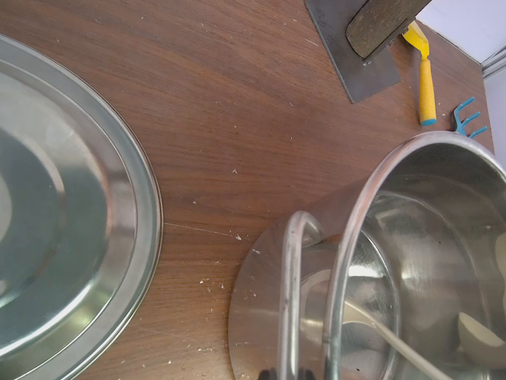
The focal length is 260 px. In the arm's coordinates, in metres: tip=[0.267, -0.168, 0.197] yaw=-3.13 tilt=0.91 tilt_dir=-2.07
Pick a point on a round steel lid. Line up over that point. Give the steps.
Round steel lid: at (34, 281)
Spot straight below the gripper: (185, 330)
Gap right in the image ≈ -0.110 m
Gap up in the image ≈ 0.036 m
Image right, in the arm's axes = (cos(yaw), sin(yaw)) = (cos(-3.13), sin(-3.13)) = (-1.000, -0.012)
Image up, in the arm's axes = (-sin(yaw), cos(yaw)) = (0.012, -1.000)
Move = gap right · image right + gap up · image up = -0.110 · (-1.000, -0.012) + 0.036 · (0.012, -1.000) = (0.110, -0.035) m
Target = tip + move = (0.267, -0.168) + (0.110, -0.035) = (0.377, -0.203) m
Length of the move = √(0.110² + (-0.035)²) = 0.115 m
Lined up already (within 0.02 m)? 0.115 ≥ 0.02, so no
